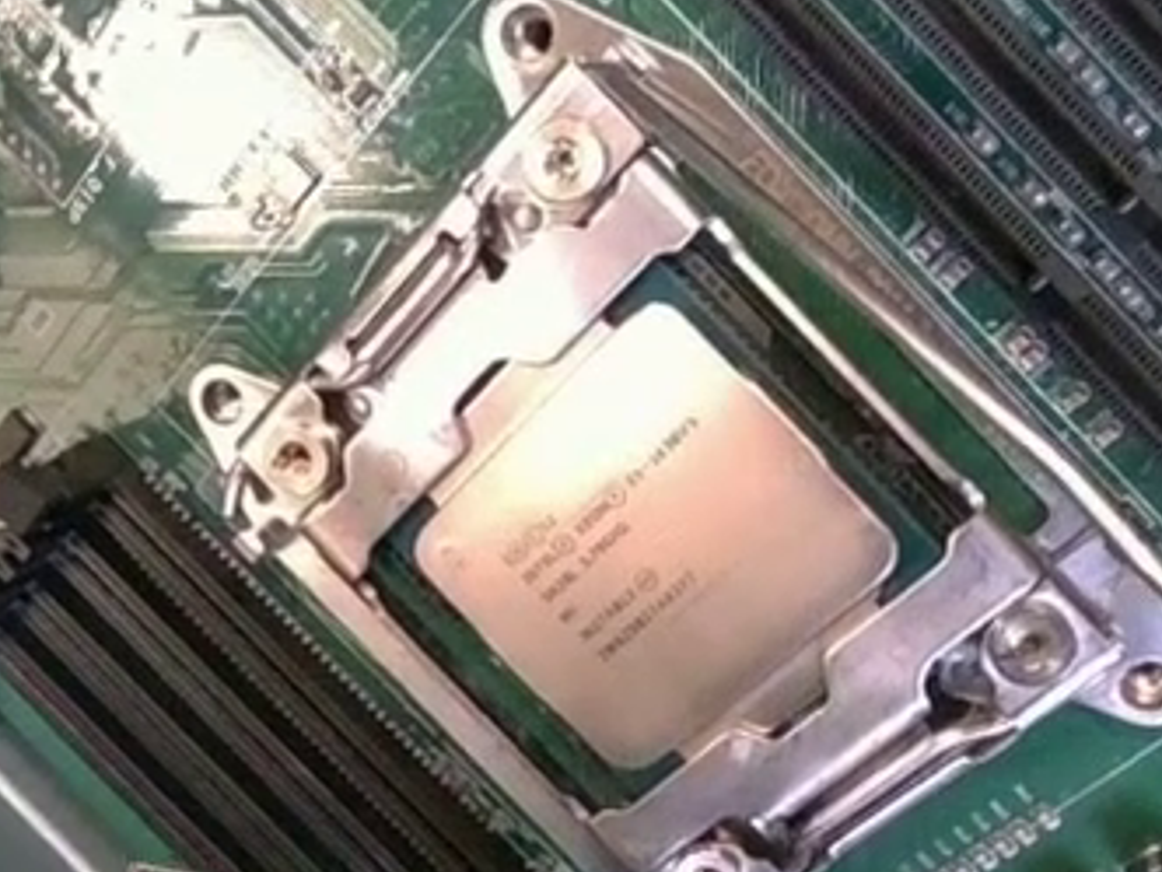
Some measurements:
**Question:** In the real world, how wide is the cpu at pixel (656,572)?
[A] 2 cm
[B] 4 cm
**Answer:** [B]

